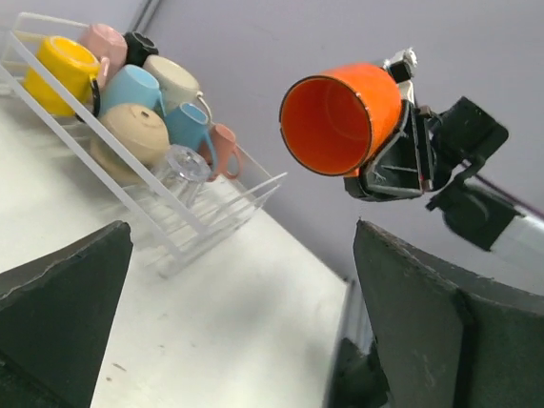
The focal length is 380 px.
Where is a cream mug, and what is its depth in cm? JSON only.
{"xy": [180, 88], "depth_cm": 61.8}
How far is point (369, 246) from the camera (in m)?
0.130
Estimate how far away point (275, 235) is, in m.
0.763
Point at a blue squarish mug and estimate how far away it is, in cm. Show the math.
Position in the image: (131, 84)
Opposite edges: (104, 90), (160, 91)
Size in the image = √((160 - 104)² + (91 - 90)²) = 56 px
Physical size ≈ 8.3 cm
Depth = focal length × physical size / size in the image = 380 × 8.3 / 56 = 56.3 cm
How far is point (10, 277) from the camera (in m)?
0.089
